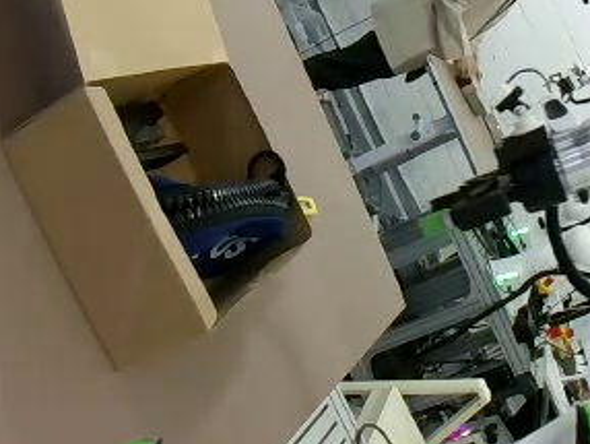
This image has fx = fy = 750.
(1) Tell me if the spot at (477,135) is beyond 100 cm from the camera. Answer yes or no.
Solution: Yes
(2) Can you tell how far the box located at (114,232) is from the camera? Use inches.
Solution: 19.2
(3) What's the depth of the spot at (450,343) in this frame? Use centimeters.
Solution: 275.0
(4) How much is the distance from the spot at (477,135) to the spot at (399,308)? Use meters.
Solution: 1.547
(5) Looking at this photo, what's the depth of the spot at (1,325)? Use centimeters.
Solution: 43.9
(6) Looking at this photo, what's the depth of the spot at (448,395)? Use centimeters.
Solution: 152.2
